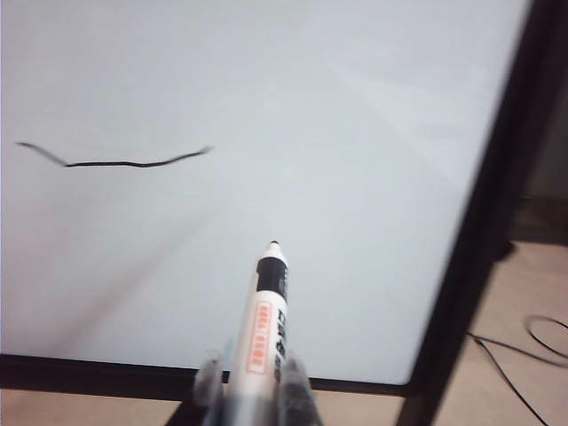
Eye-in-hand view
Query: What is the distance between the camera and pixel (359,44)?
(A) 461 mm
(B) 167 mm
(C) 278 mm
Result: C
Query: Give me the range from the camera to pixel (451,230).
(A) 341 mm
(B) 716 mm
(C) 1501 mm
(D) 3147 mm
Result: A
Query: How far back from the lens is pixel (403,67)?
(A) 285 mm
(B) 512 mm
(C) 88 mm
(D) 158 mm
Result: A
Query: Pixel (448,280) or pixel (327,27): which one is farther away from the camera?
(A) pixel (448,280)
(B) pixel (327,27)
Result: A
